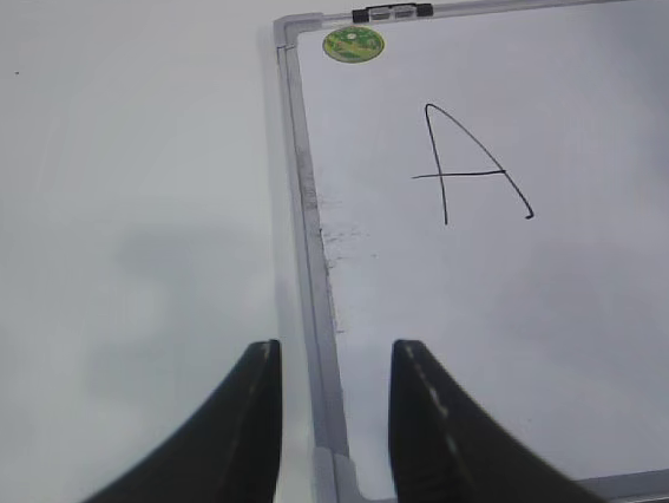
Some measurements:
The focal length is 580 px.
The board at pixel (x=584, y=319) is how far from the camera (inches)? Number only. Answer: 14.3
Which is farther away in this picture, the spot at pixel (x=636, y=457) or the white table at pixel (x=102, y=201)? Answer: white table at pixel (x=102, y=201)
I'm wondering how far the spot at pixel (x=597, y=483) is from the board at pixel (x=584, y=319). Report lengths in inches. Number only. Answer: 3.9
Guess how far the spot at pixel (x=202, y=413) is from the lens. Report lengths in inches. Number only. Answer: 3.5
